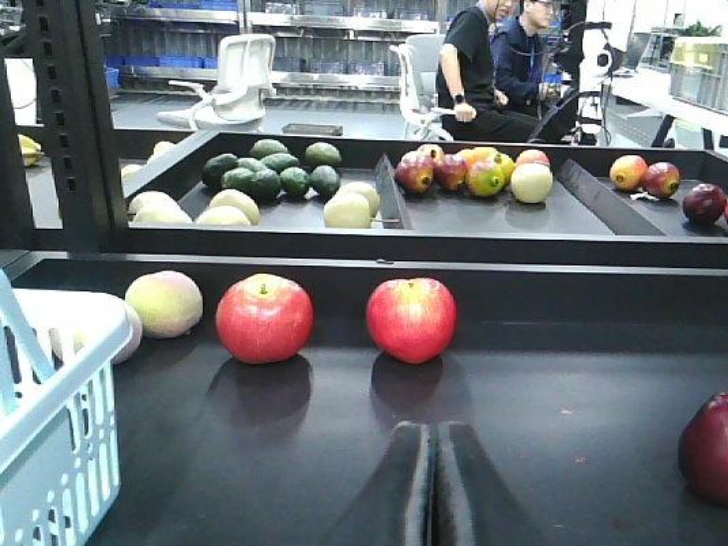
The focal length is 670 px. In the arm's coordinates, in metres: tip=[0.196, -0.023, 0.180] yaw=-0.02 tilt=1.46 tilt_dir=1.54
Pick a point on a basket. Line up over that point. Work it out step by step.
Basket: pixel (59, 436)
Spot straight below the gripper: below the picture
Gap right in the picture ≈ -0.206 m
Gap up in the picture ≈ 0.234 m
Picture right, in the arm's axes = (cos(yaw), sin(yaw)) = (cos(-0.02), sin(-0.02)) = (1.000, -0.020)
Picture up, in the arm's axes = (-sin(yaw), cos(yaw)) = (0.020, 1.000)
Move = gap right · picture right + gap up · picture up = -0.206 · (1.000, -0.020) + 0.234 · (0.020, 1.000) = (-0.201, 0.238) m
Target = tip + move = (0.196, -0.023) + (-0.201, 0.238) = (-0.005, 0.215) m
Length of the move = √((-0.201)² + 0.238²) = 0.312 m
Lined up before the move (within 0.02 m)? 0.312 ≥ 0.02, so no
